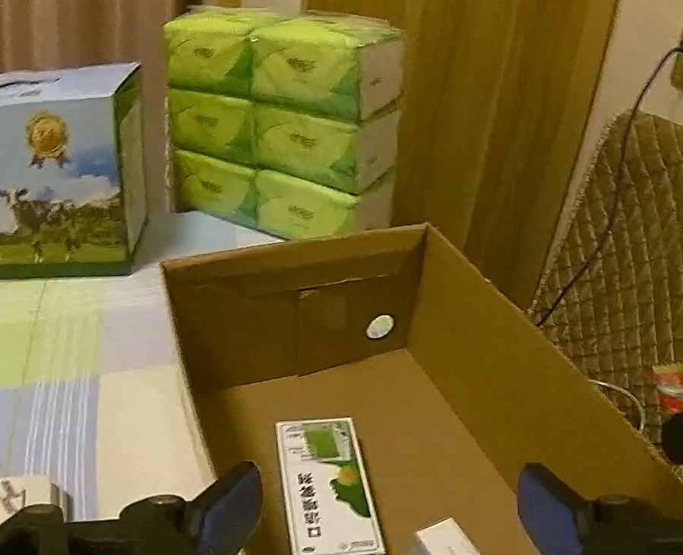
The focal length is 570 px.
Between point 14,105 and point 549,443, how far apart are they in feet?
1.795

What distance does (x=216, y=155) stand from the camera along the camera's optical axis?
0.657 metres

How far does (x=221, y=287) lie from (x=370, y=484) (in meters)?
0.179

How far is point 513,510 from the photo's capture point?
379 mm

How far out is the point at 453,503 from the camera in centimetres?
38.3

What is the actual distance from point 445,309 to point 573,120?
0.594 meters

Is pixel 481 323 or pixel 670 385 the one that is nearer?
pixel 670 385

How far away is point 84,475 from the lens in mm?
377

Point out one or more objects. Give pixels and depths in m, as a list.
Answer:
- green-and-white carton (330,491): 0.350 m
- cardboard box (484,339): 0.406 m
- desk (28,354): 0.476 m

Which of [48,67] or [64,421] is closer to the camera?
[64,421]

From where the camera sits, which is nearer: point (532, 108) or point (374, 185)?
point (374, 185)

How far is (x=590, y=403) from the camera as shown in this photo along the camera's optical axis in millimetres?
305

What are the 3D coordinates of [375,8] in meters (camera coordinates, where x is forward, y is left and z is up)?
(0.654, -0.036, 0.337)

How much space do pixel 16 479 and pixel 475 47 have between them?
28.90 inches

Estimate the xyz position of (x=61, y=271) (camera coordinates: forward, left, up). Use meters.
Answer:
(0.571, 0.307, 0.013)

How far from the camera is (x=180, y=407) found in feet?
1.454

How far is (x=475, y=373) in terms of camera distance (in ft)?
1.383

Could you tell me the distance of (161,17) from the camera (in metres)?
1.277
